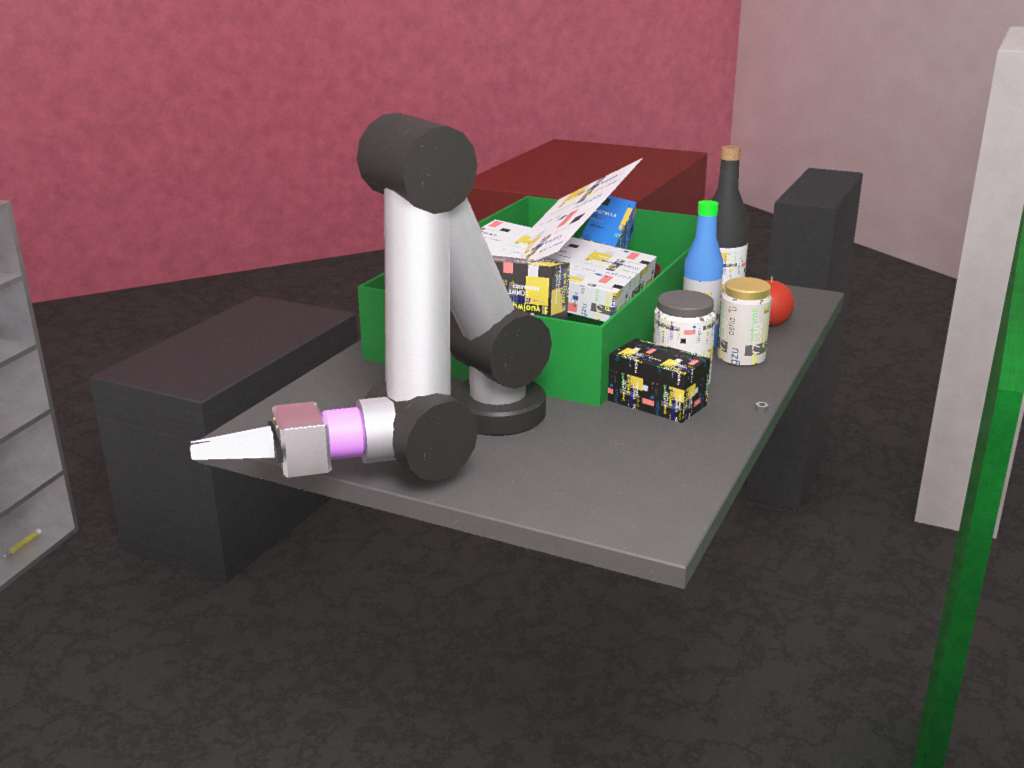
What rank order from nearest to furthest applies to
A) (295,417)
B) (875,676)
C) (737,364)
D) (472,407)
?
1. (295,417)
2. (472,407)
3. (737,364)
4. (875,676)

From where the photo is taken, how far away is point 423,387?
1.241 m

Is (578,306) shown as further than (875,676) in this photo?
No

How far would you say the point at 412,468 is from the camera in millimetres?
1229

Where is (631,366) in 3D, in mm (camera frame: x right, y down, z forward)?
(166, -24, 1462)

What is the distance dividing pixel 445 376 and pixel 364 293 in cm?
39.4

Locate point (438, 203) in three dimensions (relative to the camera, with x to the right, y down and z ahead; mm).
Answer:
(-86, -210, 1227)

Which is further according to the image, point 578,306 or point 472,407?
point 578,306

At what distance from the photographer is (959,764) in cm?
208.4

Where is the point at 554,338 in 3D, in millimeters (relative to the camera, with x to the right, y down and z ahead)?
(60, -64, 1483)

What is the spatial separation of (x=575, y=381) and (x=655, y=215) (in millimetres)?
608

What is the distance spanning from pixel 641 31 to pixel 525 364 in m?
4.476

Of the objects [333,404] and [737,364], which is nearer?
[333,404]

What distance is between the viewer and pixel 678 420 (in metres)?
1.444

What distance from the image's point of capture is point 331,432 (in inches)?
48.16

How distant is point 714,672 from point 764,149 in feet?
13.123

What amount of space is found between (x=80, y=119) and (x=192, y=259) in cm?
76.0

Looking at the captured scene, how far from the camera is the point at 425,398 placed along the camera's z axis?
1235 millimetres

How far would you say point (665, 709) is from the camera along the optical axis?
2232mm

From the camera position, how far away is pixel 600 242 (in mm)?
1834

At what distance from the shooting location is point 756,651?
240.2 centimetres

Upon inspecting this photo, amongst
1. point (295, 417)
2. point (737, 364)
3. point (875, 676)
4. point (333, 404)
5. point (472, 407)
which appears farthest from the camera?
point (875, 676)

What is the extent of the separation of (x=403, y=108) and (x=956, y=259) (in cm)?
263.4
